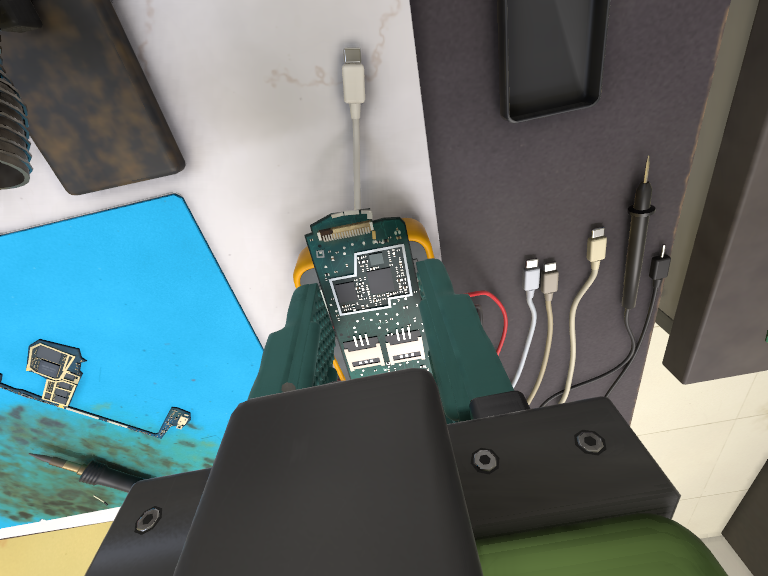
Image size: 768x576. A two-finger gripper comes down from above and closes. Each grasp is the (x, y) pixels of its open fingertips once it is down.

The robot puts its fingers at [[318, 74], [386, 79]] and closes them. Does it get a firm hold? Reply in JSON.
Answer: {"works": true}

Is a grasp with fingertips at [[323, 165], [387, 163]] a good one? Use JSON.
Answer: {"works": true}

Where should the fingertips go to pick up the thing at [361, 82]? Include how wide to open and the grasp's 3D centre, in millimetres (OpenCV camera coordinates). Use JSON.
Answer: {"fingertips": [[307, 147], [402, 140]], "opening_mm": 50, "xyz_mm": [-15, -76, 197]}

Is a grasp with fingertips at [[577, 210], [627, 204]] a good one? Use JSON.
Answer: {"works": false, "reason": "finger_hits_object"}

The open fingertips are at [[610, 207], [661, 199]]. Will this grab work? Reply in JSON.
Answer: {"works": true}

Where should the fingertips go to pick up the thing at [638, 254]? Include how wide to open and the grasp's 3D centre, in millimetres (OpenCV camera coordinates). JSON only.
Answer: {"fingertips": [[596, 272], [663, 241]], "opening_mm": 46, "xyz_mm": [166, -21, 253]}

